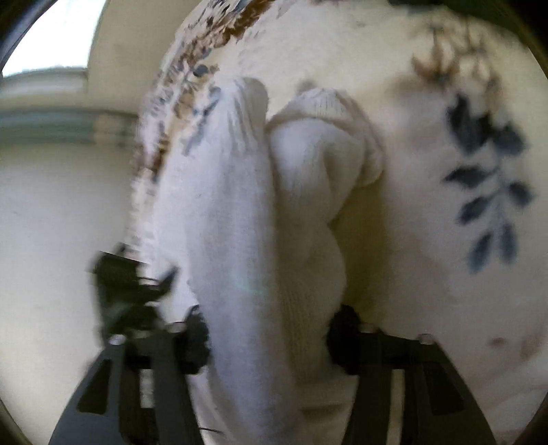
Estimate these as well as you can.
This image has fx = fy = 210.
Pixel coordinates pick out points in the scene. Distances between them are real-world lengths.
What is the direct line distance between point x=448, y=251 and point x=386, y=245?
The distance is about 3.4 centimeters.
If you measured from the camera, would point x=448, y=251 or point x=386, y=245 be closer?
Point x=448, y=251 is nearer.
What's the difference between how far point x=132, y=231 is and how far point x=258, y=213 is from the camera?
Point x=132, y=231 is farther by 50.5 centimeters.
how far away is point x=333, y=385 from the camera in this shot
It's roughly 7.8 centimeters from the lens.
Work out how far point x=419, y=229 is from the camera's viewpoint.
Estimated at 8.5 centimeters.
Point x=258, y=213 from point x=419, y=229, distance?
About 7.8 centimeters, straight-line.
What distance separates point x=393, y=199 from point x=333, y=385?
My estimate is 9.7 centimeters.
